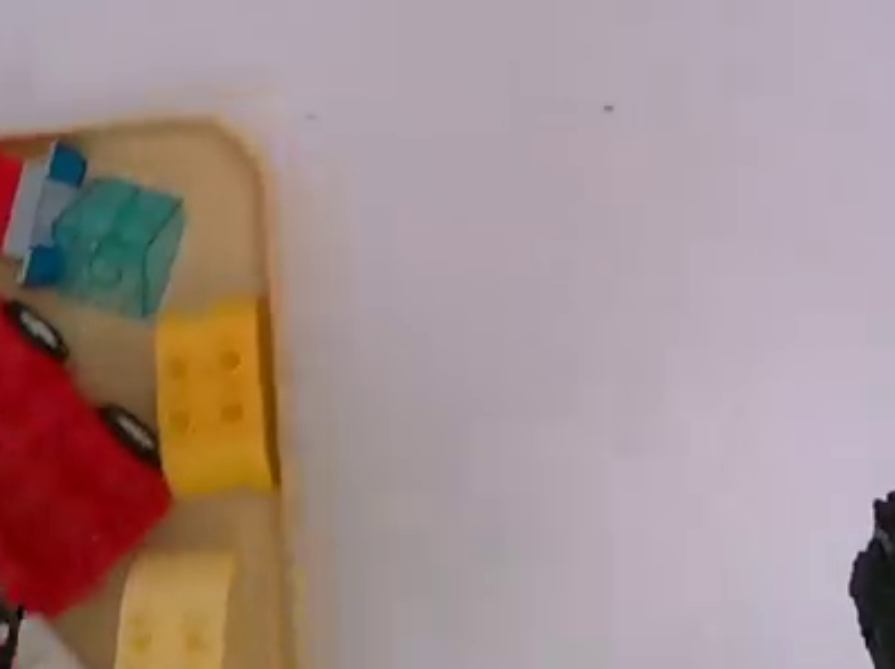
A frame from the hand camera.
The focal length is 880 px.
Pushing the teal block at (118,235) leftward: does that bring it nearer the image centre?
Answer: no
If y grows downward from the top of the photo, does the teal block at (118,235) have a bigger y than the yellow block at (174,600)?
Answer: no
